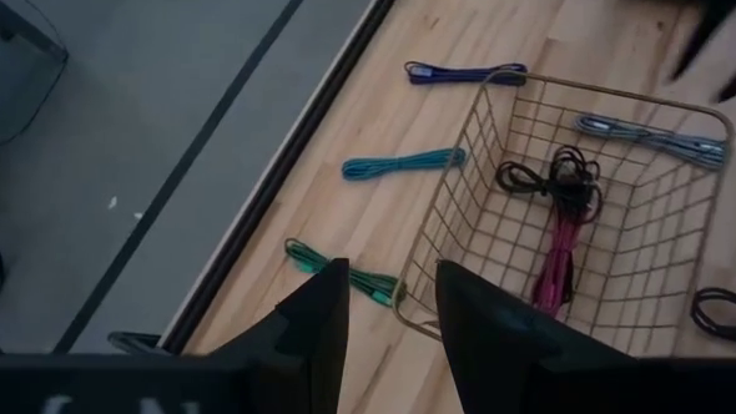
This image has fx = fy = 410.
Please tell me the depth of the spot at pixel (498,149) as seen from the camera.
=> 53.1 cm
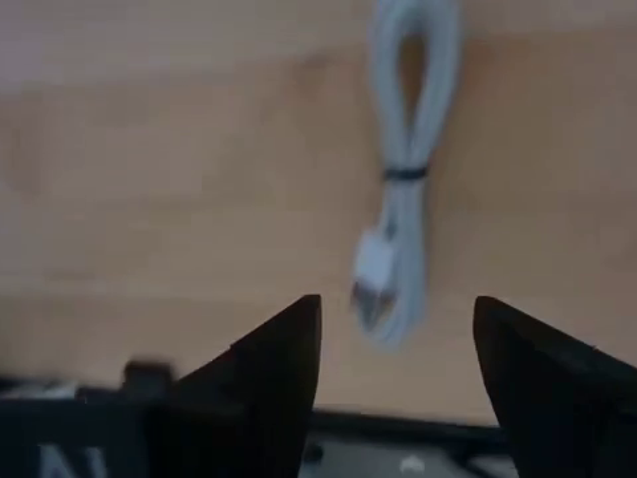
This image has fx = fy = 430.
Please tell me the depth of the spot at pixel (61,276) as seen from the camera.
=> 22.7 cm
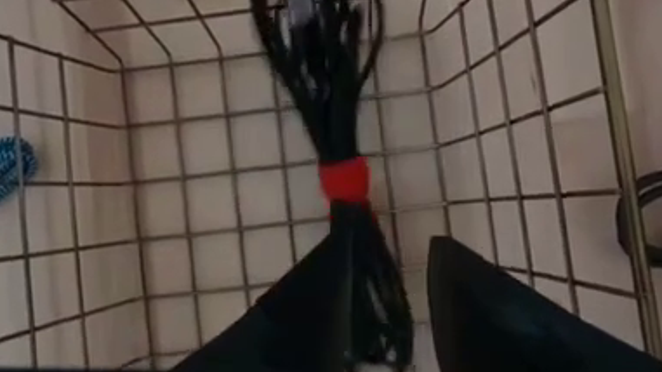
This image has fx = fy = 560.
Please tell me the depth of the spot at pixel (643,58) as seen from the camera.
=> 27.2 cm
